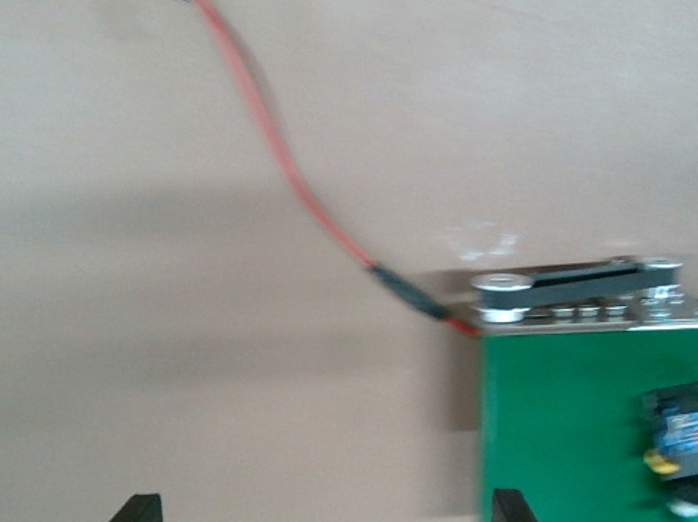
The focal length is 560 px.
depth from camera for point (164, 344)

0.371 m

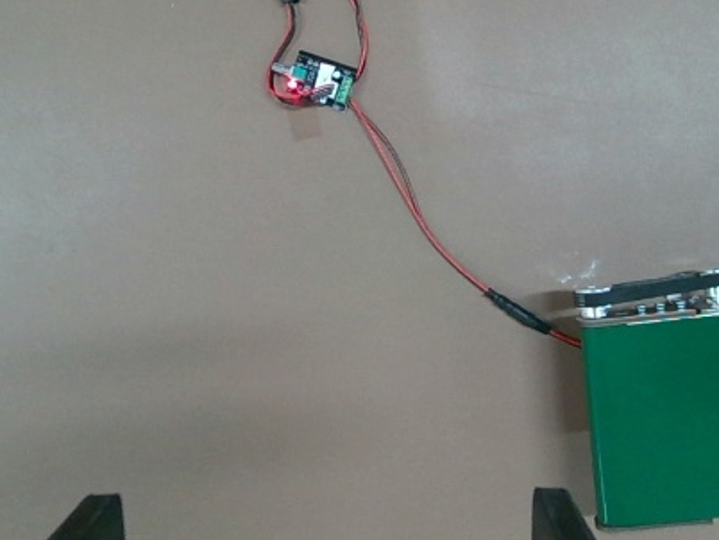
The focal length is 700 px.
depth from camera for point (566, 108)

0.545 m

